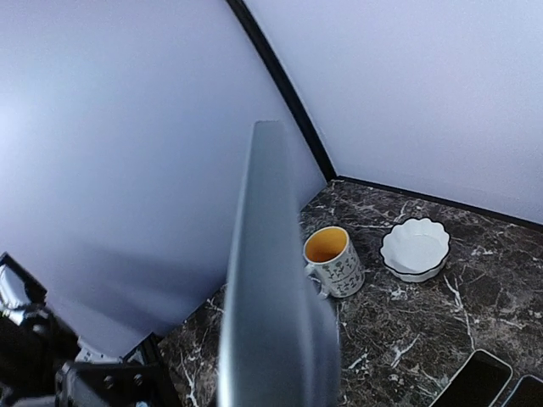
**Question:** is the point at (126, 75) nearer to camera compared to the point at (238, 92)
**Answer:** yes

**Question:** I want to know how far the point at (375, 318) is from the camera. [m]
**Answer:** 0.466

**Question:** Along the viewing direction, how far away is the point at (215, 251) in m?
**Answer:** 0.777

